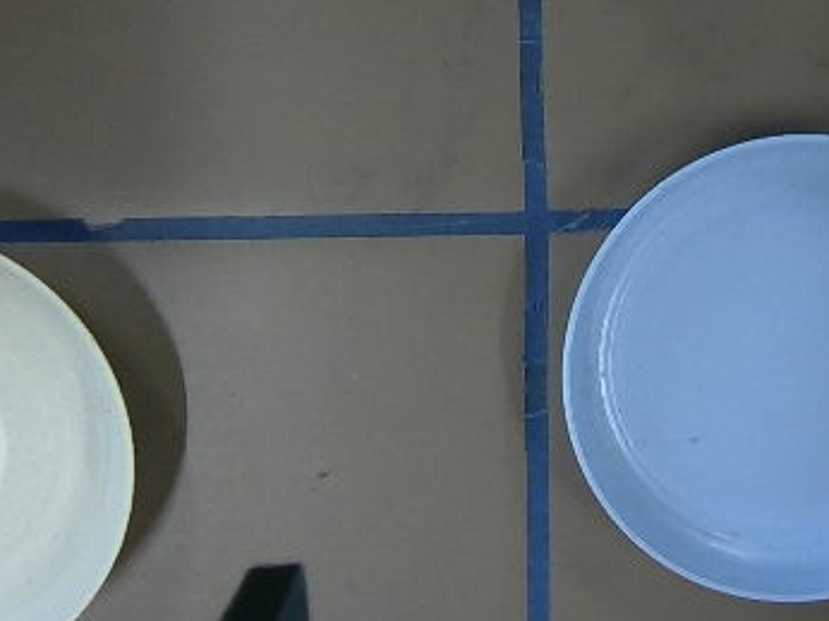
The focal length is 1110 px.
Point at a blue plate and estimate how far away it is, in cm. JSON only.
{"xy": [801, 339], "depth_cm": 49.3}
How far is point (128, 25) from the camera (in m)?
0.467
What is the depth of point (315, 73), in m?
0.473
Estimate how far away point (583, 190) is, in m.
0.484
